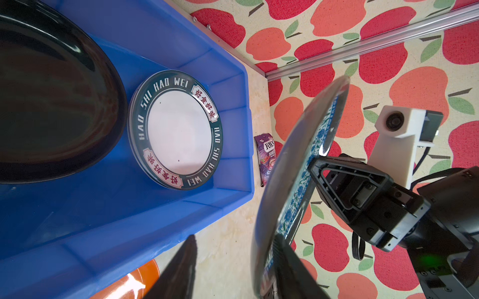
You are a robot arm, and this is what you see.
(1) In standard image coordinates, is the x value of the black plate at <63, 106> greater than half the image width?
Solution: no
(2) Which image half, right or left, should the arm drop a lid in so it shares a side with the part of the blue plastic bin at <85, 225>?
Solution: left
